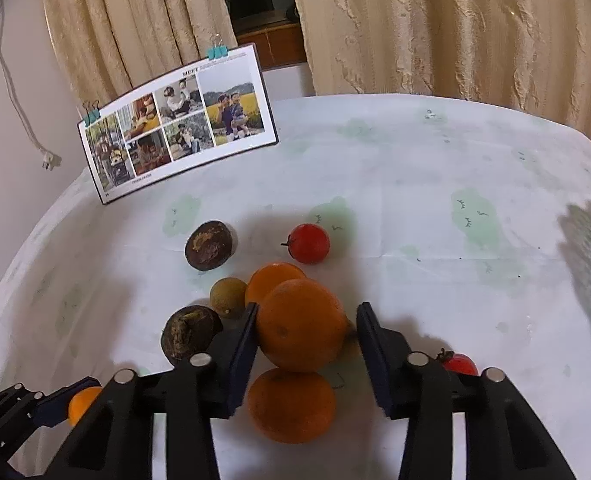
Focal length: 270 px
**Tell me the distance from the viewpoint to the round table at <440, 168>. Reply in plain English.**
The round table at <440, 168> has a depth from the camera of 23 cm.

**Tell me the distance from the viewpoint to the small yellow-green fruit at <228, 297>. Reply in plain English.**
The small yellow-green fruit at <228, 297> has a depth from the camera of 15 cm.

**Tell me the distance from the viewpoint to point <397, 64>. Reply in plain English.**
Point <397, 64> has a depth from the camera of 42 cm.

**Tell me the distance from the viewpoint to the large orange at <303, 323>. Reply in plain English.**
The large orange at <303, 323> has a depth from the camera of 10 cm.

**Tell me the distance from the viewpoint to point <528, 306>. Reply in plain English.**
Point <528, 306> has a depth from the camera of 11 cm.

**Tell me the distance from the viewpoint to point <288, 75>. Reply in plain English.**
Point <288, 75> has a depth from the camera of 60 cm.

